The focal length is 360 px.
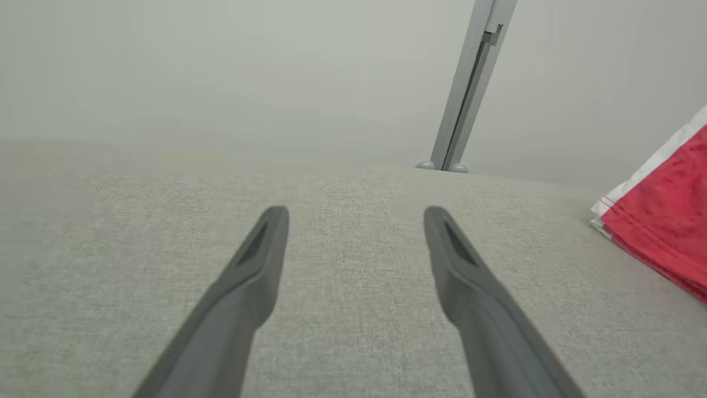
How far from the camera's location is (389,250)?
250mm

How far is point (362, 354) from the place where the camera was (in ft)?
0.591

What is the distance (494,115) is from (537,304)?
512 mm

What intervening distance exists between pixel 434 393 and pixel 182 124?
628 millimetres

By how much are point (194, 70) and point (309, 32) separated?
0.667 feet

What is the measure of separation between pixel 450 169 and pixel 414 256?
504 millimetres

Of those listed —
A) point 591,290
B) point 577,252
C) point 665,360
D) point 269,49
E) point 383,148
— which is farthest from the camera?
point 383,148

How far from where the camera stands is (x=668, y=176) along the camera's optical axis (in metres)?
0.287

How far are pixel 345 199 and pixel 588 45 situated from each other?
1.869 feet

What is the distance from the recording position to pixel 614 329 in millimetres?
212

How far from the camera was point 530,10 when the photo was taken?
559mm

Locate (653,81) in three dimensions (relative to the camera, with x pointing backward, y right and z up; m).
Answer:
(-0.627, 0.560, 0.220)

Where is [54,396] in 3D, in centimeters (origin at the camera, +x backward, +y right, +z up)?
(-14.9, -12.5, -8.3)

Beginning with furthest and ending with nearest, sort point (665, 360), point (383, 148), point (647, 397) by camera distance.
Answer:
point (383, 148), point (665, 360), point (647, 397)

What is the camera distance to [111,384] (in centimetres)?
15.6

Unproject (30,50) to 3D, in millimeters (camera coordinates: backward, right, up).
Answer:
(-566, -520, 239)

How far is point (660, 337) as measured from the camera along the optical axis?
0.694 ft

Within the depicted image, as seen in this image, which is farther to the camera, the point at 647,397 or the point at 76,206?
the point at 76,206

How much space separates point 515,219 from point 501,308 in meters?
0.270

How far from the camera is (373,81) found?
2.011 ft

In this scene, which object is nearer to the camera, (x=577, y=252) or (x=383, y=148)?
(x=577, y=252)

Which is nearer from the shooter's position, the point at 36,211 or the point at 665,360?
the point at 665,360

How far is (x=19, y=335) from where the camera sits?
16.9 cm
